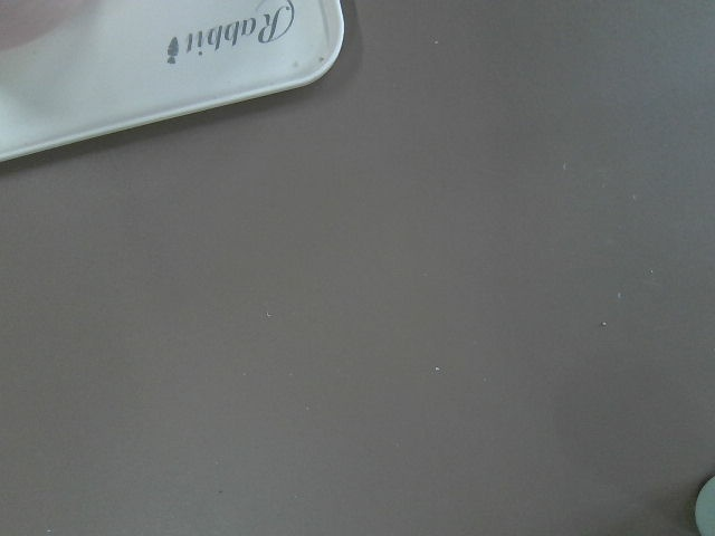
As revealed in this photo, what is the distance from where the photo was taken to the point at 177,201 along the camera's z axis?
340 millimetres

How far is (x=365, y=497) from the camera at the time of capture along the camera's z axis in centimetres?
33.7

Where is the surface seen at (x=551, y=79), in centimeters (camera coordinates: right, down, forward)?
(12.0, -11.9, 32.4)

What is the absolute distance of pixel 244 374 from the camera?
1.115 ft

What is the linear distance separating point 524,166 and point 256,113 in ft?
0.570

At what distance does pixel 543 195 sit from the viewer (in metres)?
0.326

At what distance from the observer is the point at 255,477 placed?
1.120 feet

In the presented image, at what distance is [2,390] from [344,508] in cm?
24.4

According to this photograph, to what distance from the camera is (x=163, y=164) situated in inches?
13.37

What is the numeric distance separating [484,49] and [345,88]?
9.0cm

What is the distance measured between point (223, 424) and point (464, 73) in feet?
0.899

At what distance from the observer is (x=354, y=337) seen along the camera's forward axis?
0.335 metres

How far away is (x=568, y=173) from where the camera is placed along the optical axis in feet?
1.064

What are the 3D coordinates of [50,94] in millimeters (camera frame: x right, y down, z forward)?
(-201, -116, 339)

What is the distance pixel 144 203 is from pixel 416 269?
182 mm

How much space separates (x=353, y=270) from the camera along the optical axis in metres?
0.334

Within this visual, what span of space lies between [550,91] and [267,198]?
7.49 inches

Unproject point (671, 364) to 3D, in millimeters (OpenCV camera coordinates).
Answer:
(196, 58, 324)
